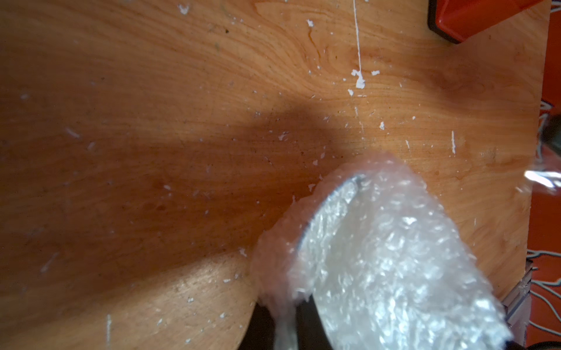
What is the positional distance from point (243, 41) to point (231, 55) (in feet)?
0.04

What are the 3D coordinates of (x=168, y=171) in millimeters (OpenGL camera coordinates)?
(-59, 0, -102)

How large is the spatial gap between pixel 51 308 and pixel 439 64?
0.35 m

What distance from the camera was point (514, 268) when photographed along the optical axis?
0.42 metres

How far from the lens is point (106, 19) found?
0.283ft

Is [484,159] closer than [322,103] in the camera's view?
No

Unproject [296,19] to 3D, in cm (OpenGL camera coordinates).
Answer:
(0.9, 9.4, -13.0)

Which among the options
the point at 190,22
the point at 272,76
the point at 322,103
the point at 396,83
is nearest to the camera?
the point at 190,22

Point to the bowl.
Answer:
(332, 209)

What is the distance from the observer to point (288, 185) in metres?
0.14

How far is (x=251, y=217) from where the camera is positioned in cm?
12.6

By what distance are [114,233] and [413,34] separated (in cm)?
27.9

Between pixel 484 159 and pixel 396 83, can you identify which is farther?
pixel 484 159

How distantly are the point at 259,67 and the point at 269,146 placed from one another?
0.05 m

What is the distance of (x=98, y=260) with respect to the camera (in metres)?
0.09

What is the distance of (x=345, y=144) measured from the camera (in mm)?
160

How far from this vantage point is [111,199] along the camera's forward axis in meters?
0.09

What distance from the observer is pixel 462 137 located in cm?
26.0
